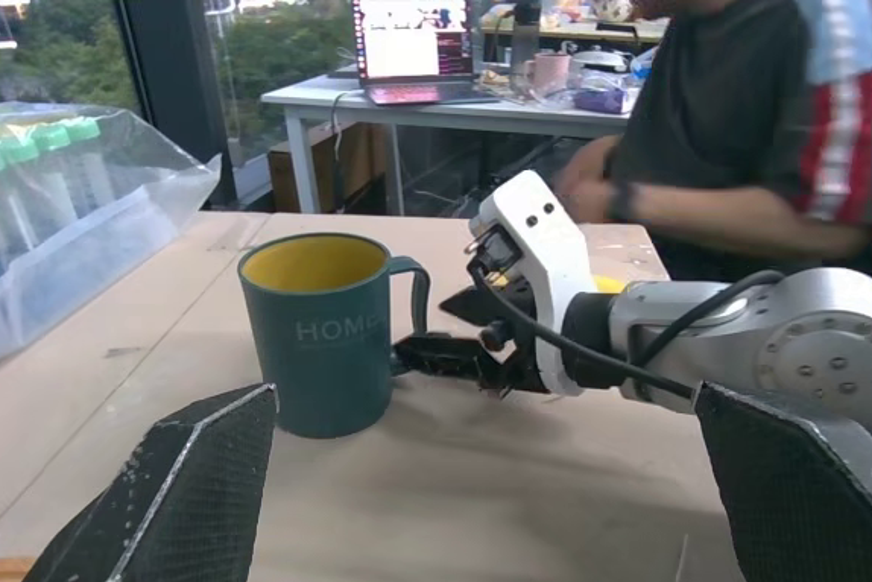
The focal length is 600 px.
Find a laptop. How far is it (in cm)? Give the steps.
Location: (413, 44)
Edge pixels: (357, 52), (473, 52)
Apparent span = 473 - 357 = 116 px
Actual span ~ 27.0 cm
Distance = focal length * actual span / apparent span = 600 * 27.0 / 116 = 139.7 cm
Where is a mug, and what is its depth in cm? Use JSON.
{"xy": [316, 353], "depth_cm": 30.0}
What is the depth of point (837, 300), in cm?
22.3
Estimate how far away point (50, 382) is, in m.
0.387
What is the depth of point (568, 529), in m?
0.282
